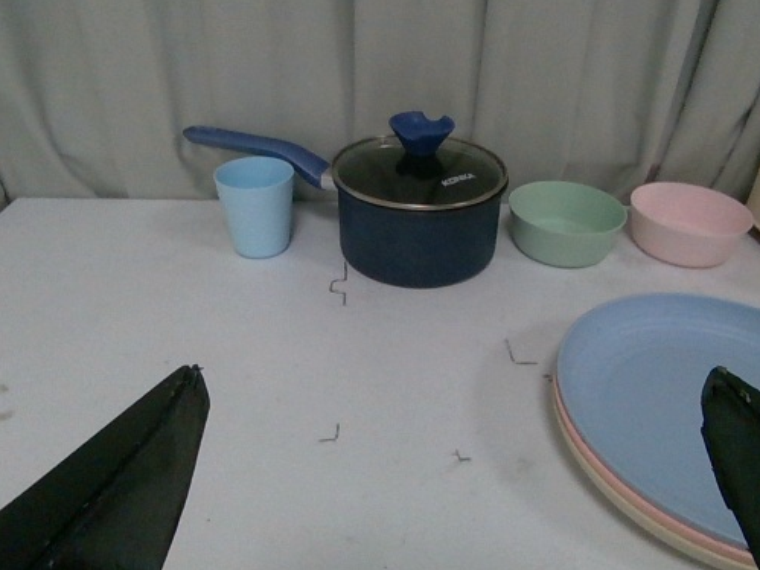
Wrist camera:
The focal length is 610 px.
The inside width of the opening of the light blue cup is 7 centimeters.
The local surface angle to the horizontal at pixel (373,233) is 81 degrees.
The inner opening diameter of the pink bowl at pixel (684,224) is 11 centimeters.
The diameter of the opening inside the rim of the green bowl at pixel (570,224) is 11 centimeters.
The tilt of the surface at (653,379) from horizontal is 5 degrees.
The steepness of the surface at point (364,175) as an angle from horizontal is 6 degrees.
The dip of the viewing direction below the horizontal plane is 34 degrees.
